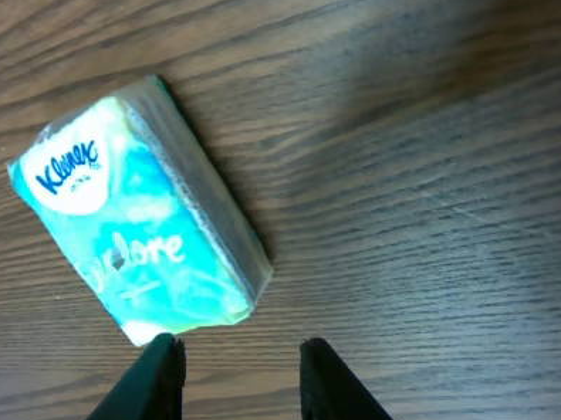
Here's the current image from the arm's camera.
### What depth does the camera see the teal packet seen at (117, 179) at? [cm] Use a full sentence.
Along the camera's viewing axis, the teal packet seen at (117, 179) is 12.6 centimeters out.

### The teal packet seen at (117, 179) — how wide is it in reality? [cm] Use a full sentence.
The real width of the teal packet seen at (117, 179) is roughly 5.3 centimeters.

